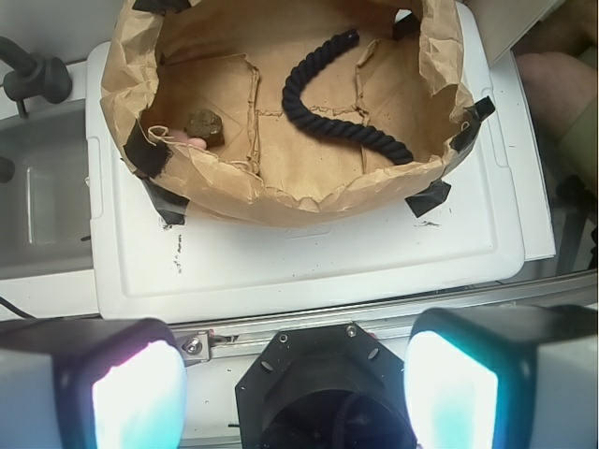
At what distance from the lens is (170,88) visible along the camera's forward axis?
305 mm

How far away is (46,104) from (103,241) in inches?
7.10

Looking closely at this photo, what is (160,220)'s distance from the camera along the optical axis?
0.295 m

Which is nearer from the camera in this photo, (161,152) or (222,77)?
(161,152)

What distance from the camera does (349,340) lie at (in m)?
0.269

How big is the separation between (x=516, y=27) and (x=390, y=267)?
0.799 ft

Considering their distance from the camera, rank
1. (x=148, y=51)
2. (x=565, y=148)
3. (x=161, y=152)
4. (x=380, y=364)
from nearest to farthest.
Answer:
(x=161, y=152), (x=148, y=51), (x=380, y=364), (x=565, y=148)

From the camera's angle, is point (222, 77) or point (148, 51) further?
point (222, 77)

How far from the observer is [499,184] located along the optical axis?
29.1cm

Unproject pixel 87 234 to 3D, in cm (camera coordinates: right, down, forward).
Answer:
(-20.3, 0.6, 30.9)

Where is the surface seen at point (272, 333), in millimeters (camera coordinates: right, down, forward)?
(-11, 97, 283)

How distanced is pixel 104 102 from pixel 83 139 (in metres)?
0.151

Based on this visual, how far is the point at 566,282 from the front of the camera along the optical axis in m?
0.280

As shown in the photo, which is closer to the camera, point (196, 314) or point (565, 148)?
point (196, 314)

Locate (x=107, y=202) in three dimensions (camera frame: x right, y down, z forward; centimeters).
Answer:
(-17.6, -2.6, 29.9)

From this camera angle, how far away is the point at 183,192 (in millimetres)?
185

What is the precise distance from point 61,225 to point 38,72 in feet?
0.526

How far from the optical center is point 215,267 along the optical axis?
0.950ft

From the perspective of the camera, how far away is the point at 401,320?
28.0cm

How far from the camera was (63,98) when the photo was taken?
321 millimetres

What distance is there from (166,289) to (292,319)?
0.122 m

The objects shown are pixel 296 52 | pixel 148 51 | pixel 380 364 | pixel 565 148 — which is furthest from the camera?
pixel 565 148

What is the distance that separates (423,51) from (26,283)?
41.7 centimetres
